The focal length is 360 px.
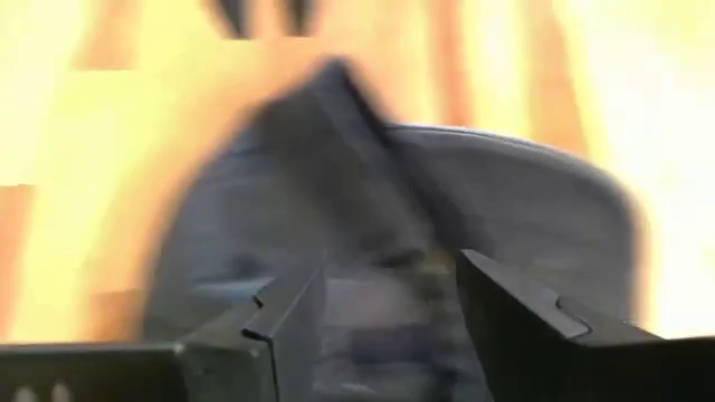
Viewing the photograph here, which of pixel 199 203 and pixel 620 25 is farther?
pixel 620 25

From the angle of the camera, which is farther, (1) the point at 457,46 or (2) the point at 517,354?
(1) the point at 457,46

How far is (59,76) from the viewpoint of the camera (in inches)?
7.87

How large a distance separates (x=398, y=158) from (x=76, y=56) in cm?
19.1

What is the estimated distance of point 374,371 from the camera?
0.160 meters

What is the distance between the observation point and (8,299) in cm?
16.8

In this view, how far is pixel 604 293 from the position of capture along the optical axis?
0.171 meters

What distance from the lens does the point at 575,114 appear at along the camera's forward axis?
199mm

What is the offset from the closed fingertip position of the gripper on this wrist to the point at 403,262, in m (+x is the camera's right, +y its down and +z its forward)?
(0.009, 0.010, 0.064)

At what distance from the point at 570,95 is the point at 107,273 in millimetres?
259

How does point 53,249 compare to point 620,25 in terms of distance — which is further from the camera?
point 620,25

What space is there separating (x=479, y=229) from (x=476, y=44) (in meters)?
0.112

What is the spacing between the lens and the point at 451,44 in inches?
8.31

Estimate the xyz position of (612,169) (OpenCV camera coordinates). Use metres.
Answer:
(0.132, -0.018, 0.190)

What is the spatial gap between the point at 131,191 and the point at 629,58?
0.286 meters

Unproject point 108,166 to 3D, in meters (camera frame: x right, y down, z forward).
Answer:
(-0.132, -0.019, 0.186)

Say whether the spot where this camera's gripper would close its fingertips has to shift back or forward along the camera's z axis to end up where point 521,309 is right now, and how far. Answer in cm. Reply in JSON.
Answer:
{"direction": "back", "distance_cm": 3.8}

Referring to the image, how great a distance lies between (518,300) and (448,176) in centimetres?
11.7

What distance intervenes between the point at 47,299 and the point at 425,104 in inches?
8.26

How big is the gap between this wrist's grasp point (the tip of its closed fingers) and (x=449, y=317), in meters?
0.073

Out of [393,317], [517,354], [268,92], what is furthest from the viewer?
[268,92]

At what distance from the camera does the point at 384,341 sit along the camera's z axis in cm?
16.3

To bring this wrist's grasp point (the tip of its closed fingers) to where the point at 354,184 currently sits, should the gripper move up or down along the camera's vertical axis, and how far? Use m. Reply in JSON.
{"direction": "up", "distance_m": 0.028}

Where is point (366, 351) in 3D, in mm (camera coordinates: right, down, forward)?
(2, 66, 162)

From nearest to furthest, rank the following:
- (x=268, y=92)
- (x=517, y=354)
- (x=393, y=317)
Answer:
(x=517, y=354) → (x=393, y=317) → (x=268, y=92)

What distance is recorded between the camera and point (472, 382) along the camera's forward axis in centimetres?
15.8

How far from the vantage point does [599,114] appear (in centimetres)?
19.9
